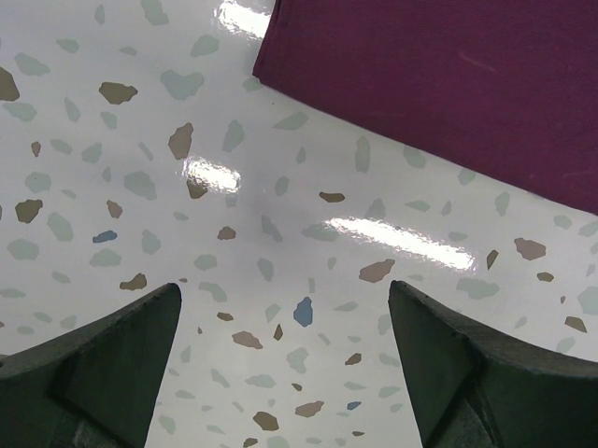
the surface at 203,47 depth value ... 178 mm
depth of the surface at 427,199 ... 200 mm
the surface at 397,331 range from camera ... 136 mm
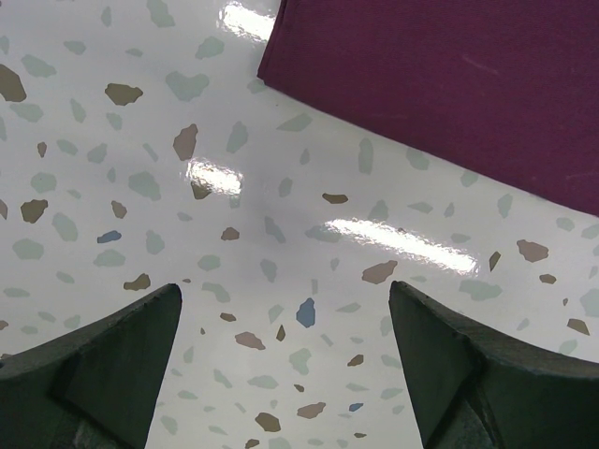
the surface at 199,252 depth value ... 219 mm
depth of the surface at 50,202 ... 211 mm
the surface at 255,259 range from camera ... 219 mm
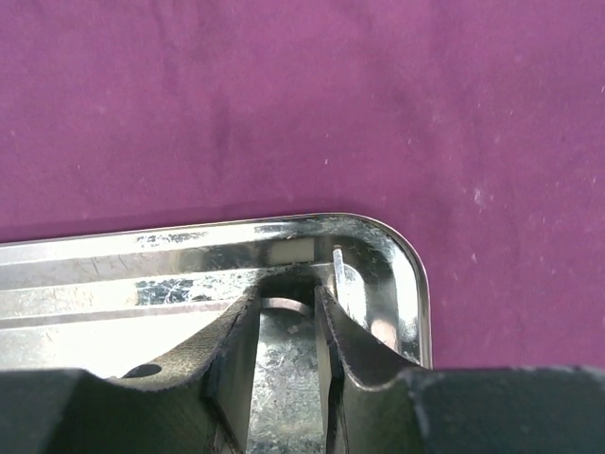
the surface at 224,344 depth value ... 88 mm
depth of the surface at 168,376 ... 67 mm
the surface at 8,135 range from camera ... 143 mm
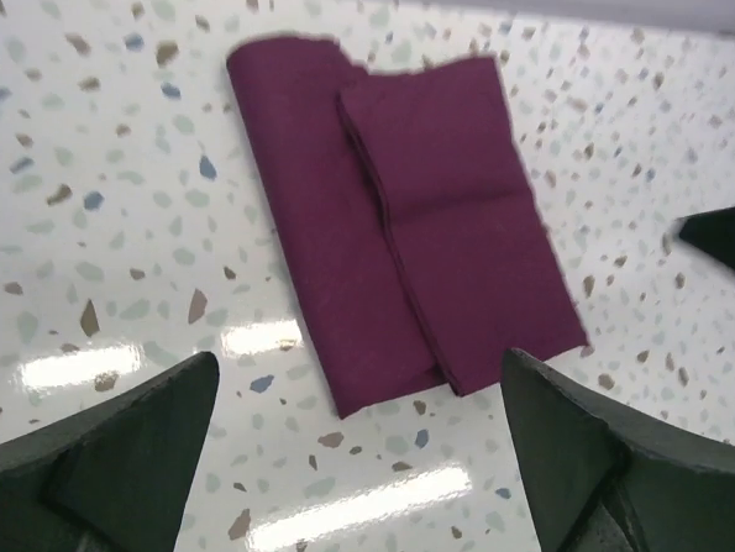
the surface at 691,54 depth value ... 660 mm
depth of the surface at 330,129 ... 418 mm
the surface at 468,126 range from camera ... 458 mm
